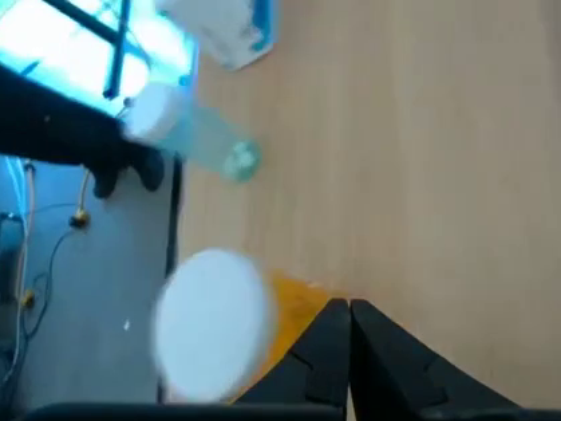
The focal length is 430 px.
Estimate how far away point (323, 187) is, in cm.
19.9
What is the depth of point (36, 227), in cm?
267.3
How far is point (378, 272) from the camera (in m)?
0.174
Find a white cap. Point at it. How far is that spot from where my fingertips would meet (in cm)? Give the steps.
Where the fingertips would meet: at (349, 321), depth ≈ 11.0 cm
White cap: at (154, 113), depth ≈ 18.9 cm
Ahead = object depth - fingertip depth = 18.9 - 11.0 = 7.9 cm
Right of the fingertips ≈ -7.8 cm
Down from the fingertips ≈ -7.7 cm
Straight-line distance = √(ahead² + right² + down²) = √(7.9² + (-7.8)² + (-7.7)²) = 13.5 cm
